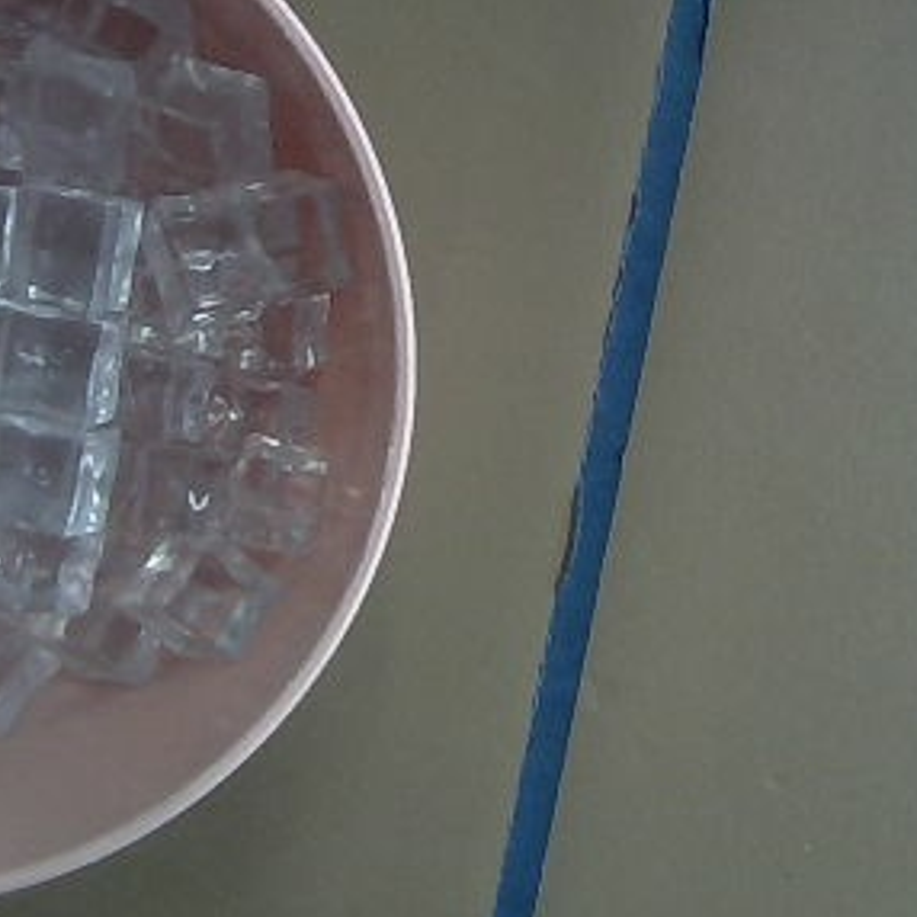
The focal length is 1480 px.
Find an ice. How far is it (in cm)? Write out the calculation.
Location: (68, 94)
Edges: (59, 184), (81, 51)
Size in pixels = √((81 − 59)² + (184 − 51)²) = 135 px
True size ≈ 2.8 cm
Distance = focal length × true size / size in pixels = 1480 × 2.8 / 135 = 30.7 cm
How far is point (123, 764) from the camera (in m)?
0.297
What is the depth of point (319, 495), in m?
0.314
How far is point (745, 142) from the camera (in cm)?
36.0
